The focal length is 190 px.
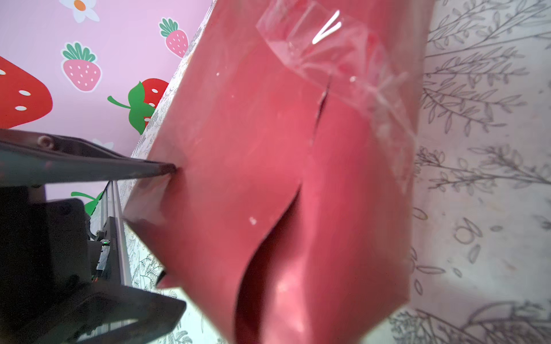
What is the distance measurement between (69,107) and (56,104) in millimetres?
20

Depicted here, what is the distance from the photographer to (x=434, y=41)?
0.113 meters

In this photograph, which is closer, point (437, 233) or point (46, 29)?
point (437, 233)

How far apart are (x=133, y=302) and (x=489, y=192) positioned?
166mm

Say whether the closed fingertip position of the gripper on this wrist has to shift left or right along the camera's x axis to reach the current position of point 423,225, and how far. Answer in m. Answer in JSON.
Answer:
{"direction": "right", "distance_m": 0.069}

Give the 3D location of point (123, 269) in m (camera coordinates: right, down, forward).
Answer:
(-0.217, 0.140, 0.281)

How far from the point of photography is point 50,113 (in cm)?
45.0

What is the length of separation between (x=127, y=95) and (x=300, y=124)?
643mm

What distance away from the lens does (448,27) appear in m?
0.110

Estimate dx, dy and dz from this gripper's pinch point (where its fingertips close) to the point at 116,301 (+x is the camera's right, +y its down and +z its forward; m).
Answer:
(-0.078, 0.014, 0.004)

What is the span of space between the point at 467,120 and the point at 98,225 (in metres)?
0.638

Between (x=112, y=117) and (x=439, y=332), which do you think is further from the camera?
(x=112, y=117)

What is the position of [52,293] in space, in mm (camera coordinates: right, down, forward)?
(-115, 62, 101)

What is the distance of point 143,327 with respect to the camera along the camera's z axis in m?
0.081

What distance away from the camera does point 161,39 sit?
21.26 inches

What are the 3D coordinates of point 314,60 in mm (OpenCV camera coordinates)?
(14, -32, 62)

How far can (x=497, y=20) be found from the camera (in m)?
0.096

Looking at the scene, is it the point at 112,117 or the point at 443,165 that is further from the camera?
the point at 112,117

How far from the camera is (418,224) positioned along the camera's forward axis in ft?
0.291

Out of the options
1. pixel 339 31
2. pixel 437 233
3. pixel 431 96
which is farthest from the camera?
pixel 431 96

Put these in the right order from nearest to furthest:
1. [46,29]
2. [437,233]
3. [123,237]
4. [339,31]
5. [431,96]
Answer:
[339,31] → [437,233] → [431,96] → [123,237] → [46,29]

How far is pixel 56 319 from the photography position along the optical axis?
0.092 metres

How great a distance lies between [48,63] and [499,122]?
715 millimetres

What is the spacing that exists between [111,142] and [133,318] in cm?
59.8

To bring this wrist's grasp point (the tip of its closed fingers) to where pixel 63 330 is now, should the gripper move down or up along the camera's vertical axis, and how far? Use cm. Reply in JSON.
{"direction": "down", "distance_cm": 2.2}

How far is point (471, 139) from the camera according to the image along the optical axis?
0.087 metres

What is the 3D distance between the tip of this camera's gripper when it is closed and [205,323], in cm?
9.6
